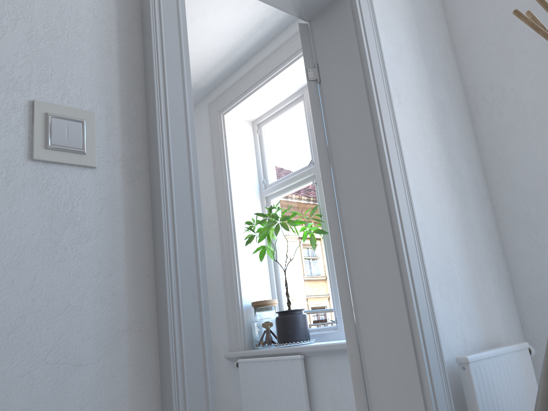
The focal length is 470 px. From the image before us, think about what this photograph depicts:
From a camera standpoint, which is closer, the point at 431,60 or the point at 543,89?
the point at 543,89

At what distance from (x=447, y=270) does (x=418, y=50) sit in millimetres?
993

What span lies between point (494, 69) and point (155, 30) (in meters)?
1.69

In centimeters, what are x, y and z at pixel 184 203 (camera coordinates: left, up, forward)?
(20, 1, 106)

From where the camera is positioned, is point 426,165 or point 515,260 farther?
point 515,260

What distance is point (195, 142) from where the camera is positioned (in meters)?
1.13

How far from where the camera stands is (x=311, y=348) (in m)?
2.89

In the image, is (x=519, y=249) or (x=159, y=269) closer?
(x=159, y=269)

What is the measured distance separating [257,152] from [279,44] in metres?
0.96

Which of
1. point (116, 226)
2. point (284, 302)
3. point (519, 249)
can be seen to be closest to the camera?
point (116, 226)

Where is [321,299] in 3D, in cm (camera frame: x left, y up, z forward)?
(-34, -65, 343)

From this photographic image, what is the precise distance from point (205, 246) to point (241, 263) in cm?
48

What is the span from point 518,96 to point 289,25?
179cm

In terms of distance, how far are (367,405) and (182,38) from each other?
1288 millimetres

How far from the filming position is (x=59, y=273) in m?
0.90

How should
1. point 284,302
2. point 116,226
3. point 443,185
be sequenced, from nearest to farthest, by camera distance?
point 116,226 < point 443,185 < point 284,302

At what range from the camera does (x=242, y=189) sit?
3875 millimetres

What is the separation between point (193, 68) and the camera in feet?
12.3

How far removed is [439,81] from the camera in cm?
216

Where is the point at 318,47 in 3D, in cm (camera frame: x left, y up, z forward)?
(-18, 65, 192)

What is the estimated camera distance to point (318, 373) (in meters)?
2.90

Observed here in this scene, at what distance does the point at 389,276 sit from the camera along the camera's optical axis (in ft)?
5.14

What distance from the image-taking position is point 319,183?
346 cm
